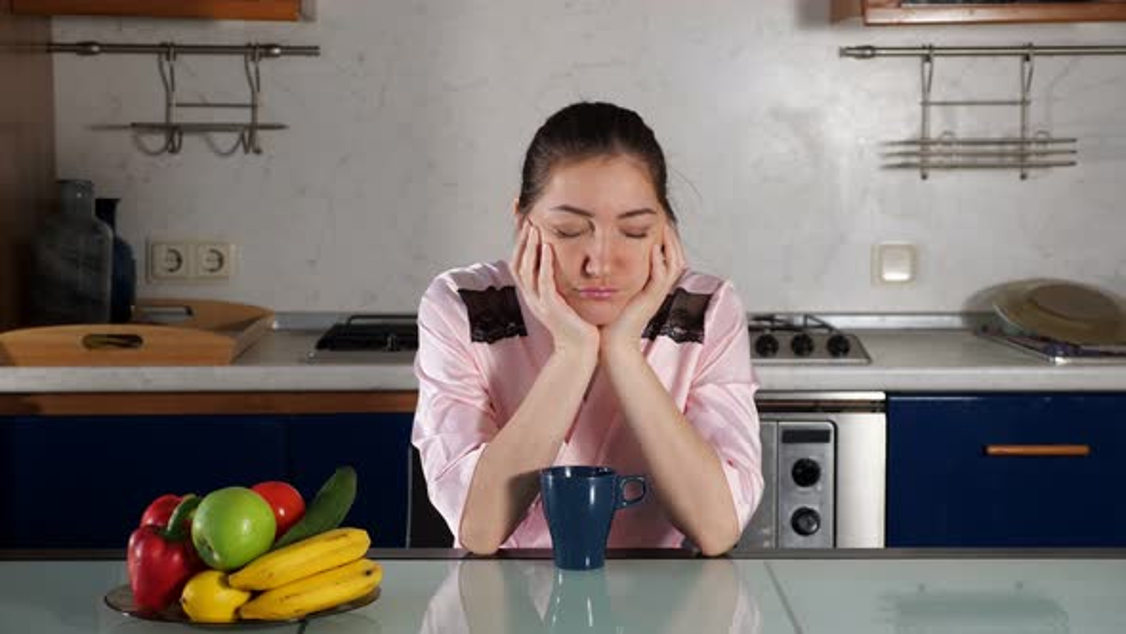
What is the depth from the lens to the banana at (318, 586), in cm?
154.7
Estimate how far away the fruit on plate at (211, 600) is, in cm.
152.7
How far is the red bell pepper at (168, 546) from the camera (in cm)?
155.9
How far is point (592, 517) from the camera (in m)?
1.73
